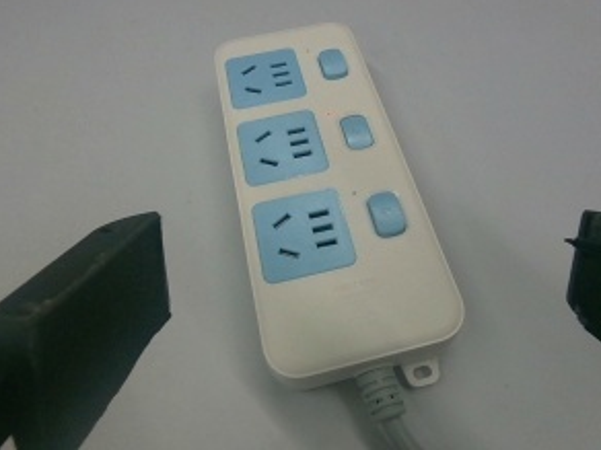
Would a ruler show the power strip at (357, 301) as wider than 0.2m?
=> No
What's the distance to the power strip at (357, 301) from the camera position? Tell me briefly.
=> From where the picture was taken, the power strip at (357, 301) is about 15.4cm away.
